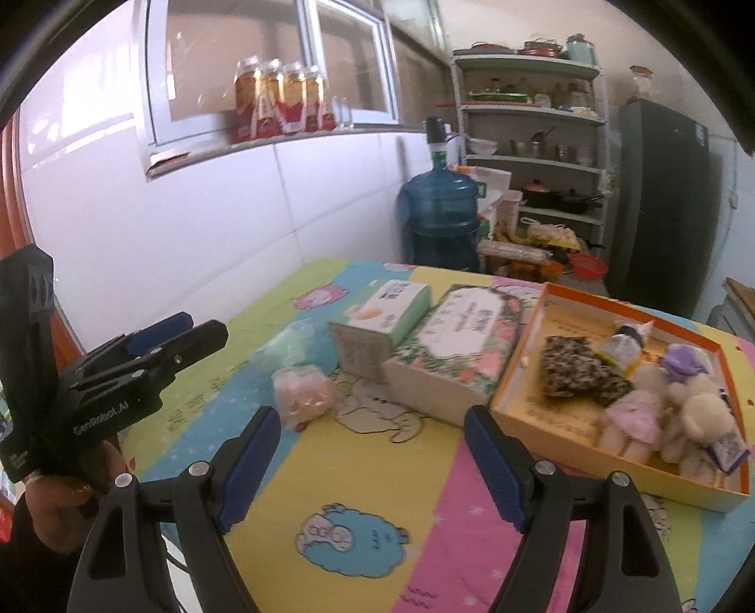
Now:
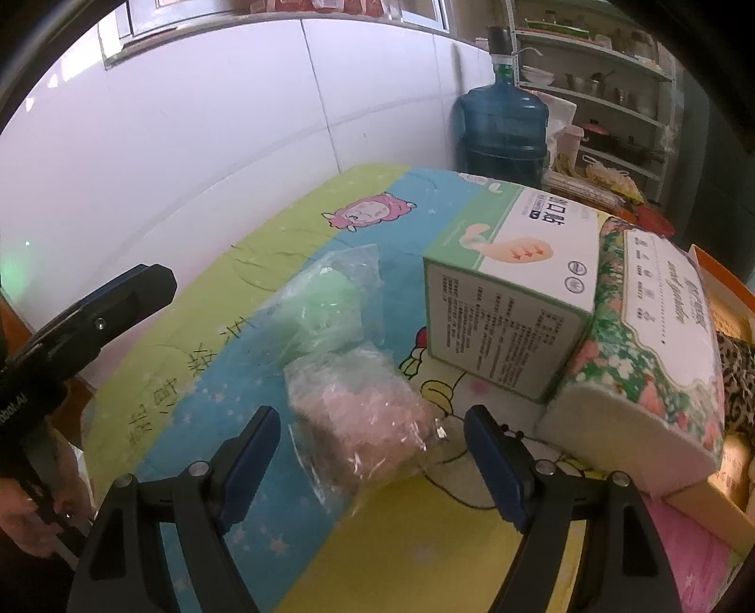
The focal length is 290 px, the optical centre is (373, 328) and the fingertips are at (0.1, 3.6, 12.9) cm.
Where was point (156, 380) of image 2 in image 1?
[186, 397]
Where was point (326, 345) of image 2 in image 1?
[290, 364]
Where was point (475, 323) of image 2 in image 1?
[353, 348]
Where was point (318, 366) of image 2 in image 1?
[286, 371]
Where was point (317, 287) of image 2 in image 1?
[286, 339]
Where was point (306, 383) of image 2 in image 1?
[281, 377]
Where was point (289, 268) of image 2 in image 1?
[270, 333]
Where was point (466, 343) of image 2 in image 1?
[353, 360]
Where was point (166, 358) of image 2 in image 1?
[191, 385]
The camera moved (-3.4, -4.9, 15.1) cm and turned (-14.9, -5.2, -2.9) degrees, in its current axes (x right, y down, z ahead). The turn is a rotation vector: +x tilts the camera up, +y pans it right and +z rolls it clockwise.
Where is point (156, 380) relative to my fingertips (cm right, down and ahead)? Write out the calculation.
Match in image 1: (186, 397)
Lens distortion: noticeable, but triangulation still works here
Corrected for the turn = (186, 397) rotated by (14.9, 5.2, 2.9) degrees = (224, 311)
Shift in y = 311 - 380 = -69 px
Pixels from centre = 311 - 328 = -17 px
Depth = (focal length · move down - pixels from centre · move ahead) / shift = (290 · (-4.9) - (-17) · 15.1) / (-69) = (-1421 - (-256.7)) / (-69) = -1164.3 / (-69) = 16.9 cm
Right of the camera ≈ -16.2 cm
Down from the camera ≈ 3.8 cm
Offset = (right, down, depth) - fingertips = (-16.2, 3.8, 16.9) - (0.1, 3.6, 12.9) = (-16.3, 0.2, 4.0) cm
Between the fingers? no
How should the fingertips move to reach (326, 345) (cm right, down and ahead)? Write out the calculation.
Match in image 1: (290, 364)
Lens distortion: small
Corrected for the turn = (290, 364) rotated by (14.9, 5.2, 2.9) degrees = (318, 285)
Shift in y = 285 - 345 = -60 px
Pixels from centre = 285 - 328 = -43 px
Depth = (focal length · move down - pixels from centre · move ahead) / shift = (290 · (-4.9) - (-43) · 15.1) / (-60) = (-1421 - (-649.3)) / (-60) = -771.7 / (-60) = 12.9 cm
Right of the camera = (x - centre x) · depth / focal length = (326 - 373) · 12.9 / 290 = -2.1 cm
Down from the camera = (y - centre y) · depth / focal length = (345 - 328) · 12.9 / 290 = 0.8 cm
Offset = (right, down, depth) - fingertips = (-2.1, 0.8, 12.9) - (0.1, 3.6, 12.9) = (-2.2, -2.8, 0.0) cm
Between the fingers? no
